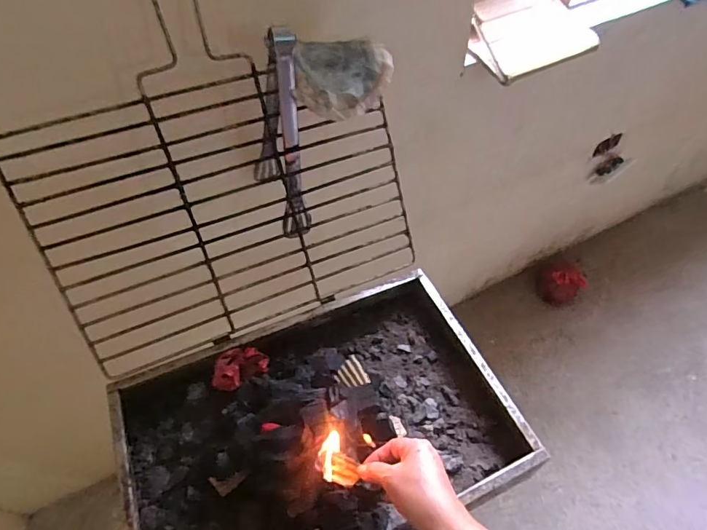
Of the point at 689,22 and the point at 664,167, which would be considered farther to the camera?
the point at 664,167

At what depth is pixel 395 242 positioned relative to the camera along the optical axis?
67.9 cm

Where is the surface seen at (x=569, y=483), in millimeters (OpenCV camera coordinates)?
(611, 622, 1290)

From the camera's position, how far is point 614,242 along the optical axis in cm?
181.6

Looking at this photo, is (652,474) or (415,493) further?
(652,474)

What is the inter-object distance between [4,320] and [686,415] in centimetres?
197.0

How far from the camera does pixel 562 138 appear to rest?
3.934 feet

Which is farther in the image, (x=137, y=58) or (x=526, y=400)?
(x=526, y=400)

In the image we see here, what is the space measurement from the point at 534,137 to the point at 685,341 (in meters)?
1.049

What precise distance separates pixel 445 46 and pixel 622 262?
1370 mm

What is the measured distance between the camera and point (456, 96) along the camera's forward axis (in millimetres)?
867

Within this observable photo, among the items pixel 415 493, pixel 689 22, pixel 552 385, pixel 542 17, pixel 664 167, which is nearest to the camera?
pixel 415 493

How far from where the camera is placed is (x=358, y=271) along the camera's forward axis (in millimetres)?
666

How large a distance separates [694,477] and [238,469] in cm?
139.1

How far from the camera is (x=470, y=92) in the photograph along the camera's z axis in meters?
0.875

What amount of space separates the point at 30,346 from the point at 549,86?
1490 millimetres

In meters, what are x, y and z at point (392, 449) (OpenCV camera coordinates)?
(0.040, 0.188, 0.460)

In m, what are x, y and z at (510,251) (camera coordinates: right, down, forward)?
(0.536, -0.045, 1.546)

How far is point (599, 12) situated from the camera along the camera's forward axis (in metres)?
0.898

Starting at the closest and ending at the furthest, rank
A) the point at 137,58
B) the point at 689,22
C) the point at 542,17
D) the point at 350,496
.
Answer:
the point at 350,496 → the point at 137,58 → the point at 542,17 → the point at 689,22

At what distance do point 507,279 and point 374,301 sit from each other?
1.091m

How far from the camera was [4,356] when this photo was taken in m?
1.167

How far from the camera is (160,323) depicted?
1.905 feet
